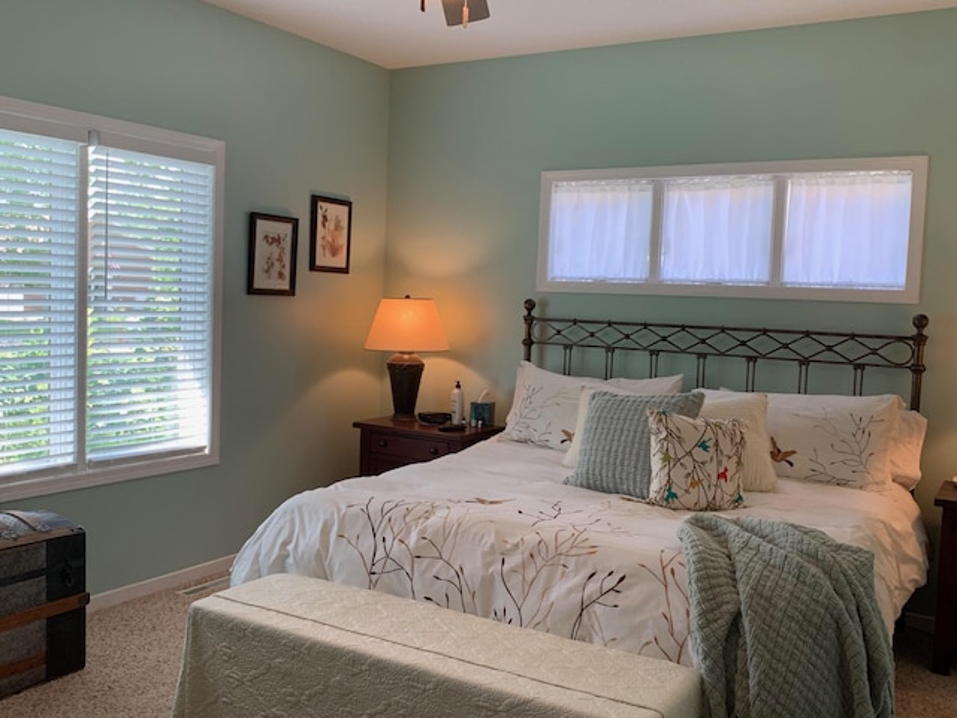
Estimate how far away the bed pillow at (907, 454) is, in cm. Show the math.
Opposite edges: (912, 410), (903, 487)
Physical size ≈ 32.8 cm
Size in the image = √((912 − 903)² + (487 − 410)²) = 78 px
Focal length ≈ 910 px
Distance = focal length × physical size ÷ size in the image = 910 × 32.8 ÷ 78 = 382.7 cm
